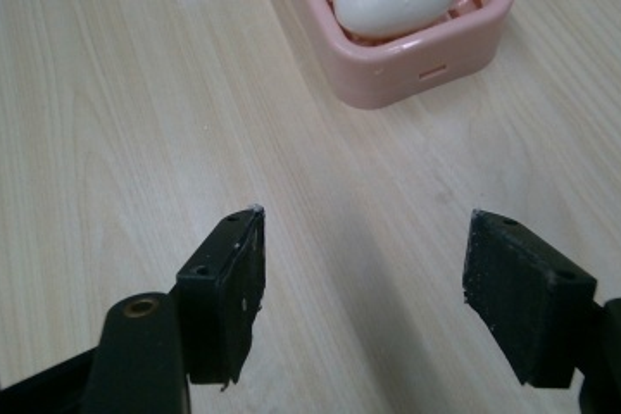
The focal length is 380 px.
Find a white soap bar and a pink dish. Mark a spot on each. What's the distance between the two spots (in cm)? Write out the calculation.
White soap bar: pixel (378, 19), depth ≈ 15.2 cm
Pink dish: pixel (378, 73), depth ≈ 15.8 cm
Offset across the image ≈ 2.0 cm
Depth offset = 15.8 - 15.2 = 0.6 cm
Total distance = √(offset across the image² + depth offset²) = √(2.0² + 0.6²) = 2.1 cm
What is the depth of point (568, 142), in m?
0.165
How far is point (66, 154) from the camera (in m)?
0.190
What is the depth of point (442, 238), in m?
0.158
